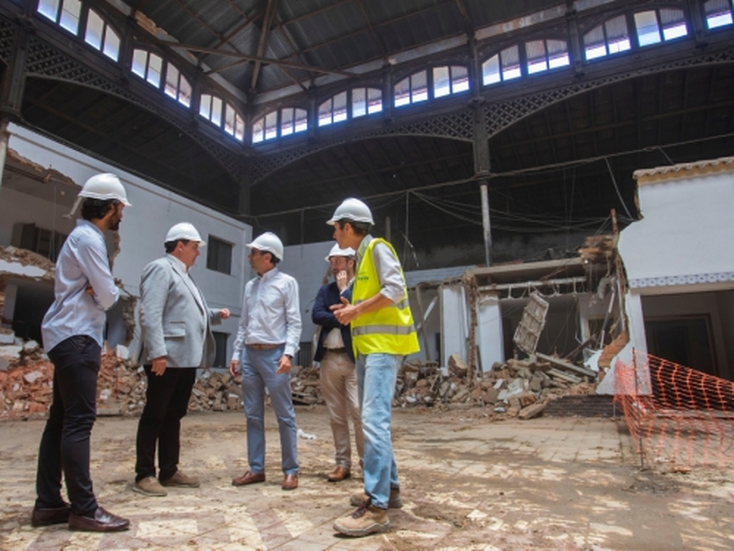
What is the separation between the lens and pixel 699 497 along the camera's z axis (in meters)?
3.01

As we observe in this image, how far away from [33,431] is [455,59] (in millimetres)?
16348

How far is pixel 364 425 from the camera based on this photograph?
2.36m

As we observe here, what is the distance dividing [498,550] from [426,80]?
58.1ft

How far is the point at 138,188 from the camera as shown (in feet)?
46.7

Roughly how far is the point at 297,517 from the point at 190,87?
746 inches

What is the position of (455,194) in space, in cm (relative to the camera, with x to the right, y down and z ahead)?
(388, -353, 2065)

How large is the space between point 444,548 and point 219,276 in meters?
16.2

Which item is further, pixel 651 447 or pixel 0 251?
pixel 0 251

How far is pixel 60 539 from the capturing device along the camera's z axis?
202cm

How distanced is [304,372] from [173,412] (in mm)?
13007

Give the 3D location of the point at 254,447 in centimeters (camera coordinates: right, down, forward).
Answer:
(-78, 119, 325)

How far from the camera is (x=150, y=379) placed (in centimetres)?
299

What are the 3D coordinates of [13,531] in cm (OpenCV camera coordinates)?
(-162, 117, 214)

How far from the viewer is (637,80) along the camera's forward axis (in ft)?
47.9

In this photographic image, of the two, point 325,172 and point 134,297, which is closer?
point 134,297

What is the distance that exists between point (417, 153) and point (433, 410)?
10.5m

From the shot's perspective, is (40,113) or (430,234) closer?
(40,113)

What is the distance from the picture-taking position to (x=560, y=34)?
15533 millimetres

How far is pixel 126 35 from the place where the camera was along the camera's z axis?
15.5 meters

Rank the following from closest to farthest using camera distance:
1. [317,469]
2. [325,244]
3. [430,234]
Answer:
[317,469] → [325,244] → [430,234]

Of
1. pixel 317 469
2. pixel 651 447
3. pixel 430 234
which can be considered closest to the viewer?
pixel 317 469

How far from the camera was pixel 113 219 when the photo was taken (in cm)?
261
